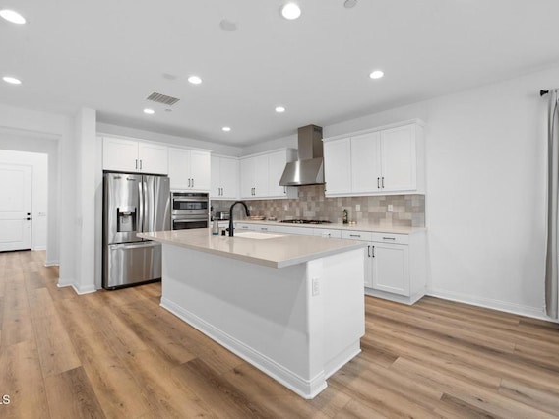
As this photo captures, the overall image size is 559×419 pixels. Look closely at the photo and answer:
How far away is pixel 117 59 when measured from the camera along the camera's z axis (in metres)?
2.66

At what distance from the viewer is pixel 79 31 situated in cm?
224

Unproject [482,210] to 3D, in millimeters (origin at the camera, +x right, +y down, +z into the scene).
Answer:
(2393, 18, 3287)

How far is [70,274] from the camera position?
441cm

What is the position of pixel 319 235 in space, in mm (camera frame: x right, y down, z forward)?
(594, 387, 4169)

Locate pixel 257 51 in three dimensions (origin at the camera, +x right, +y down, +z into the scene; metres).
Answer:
(-0.20, -1.42, 2.53)

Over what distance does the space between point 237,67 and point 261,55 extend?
0.34 metres

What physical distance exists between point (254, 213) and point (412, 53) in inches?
180

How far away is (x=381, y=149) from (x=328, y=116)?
1.06 m

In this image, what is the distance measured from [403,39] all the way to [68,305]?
15.1 feet

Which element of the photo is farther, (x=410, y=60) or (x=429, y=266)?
(x=429, y=266)

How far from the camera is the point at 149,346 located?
7.99 ft

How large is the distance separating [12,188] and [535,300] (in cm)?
1079

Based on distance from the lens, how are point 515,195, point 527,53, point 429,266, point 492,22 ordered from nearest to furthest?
point 492,22 < point 527,53 < point 515,195 < point 429,266

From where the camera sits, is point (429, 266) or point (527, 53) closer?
point (527, 53)

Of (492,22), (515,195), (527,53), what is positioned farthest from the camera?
(515,195)

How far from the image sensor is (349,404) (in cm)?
168

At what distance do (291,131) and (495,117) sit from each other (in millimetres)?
3122

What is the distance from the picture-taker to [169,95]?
3.56 m

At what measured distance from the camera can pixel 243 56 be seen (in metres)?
2.62

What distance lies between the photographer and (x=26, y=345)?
246 centimetres

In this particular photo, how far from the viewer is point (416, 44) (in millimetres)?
2426

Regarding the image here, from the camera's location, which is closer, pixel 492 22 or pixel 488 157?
pixel 492 22
